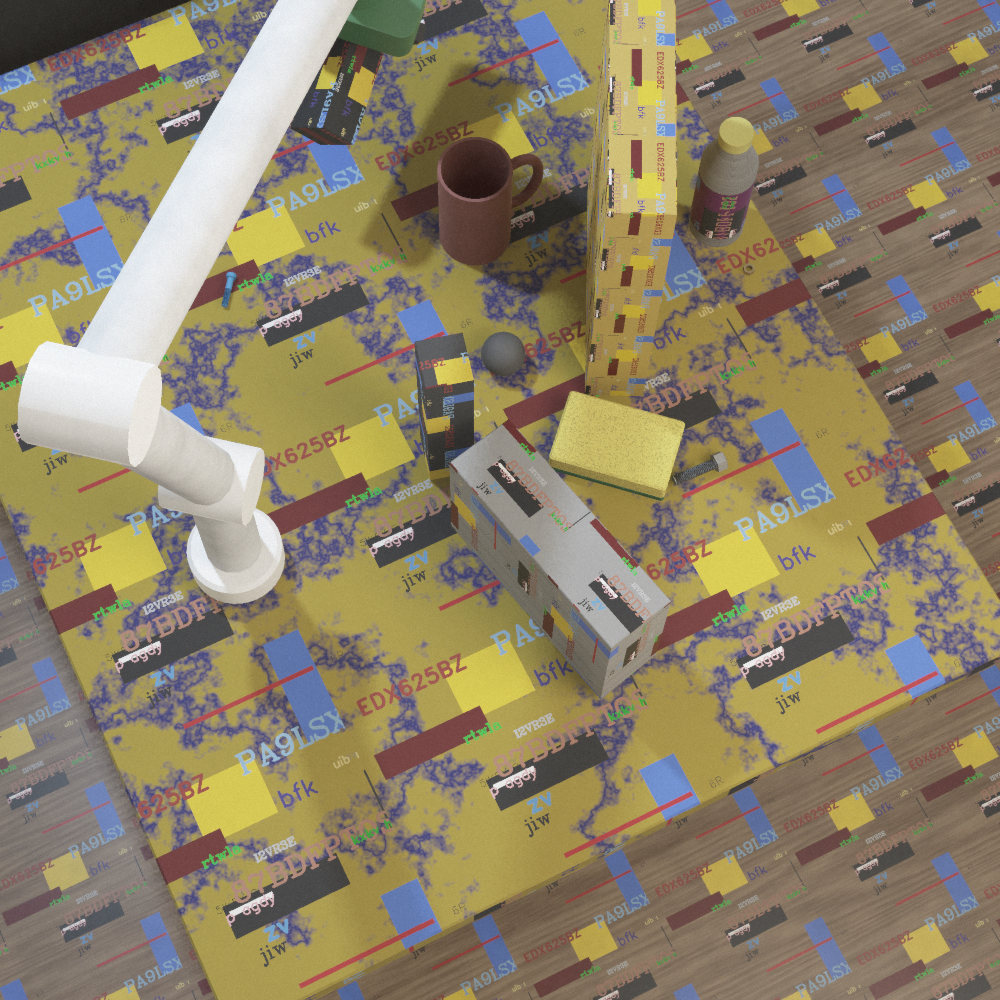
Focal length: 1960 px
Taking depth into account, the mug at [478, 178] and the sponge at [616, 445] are one foot apart.
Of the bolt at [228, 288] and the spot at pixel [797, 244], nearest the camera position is the bolt at [228, 288].
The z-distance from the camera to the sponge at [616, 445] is six feet.
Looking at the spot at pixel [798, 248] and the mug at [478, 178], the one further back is the spot at pixel [798, 248].
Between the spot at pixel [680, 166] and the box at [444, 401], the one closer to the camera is the box at [444, 401].
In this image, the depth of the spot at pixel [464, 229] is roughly six feet.
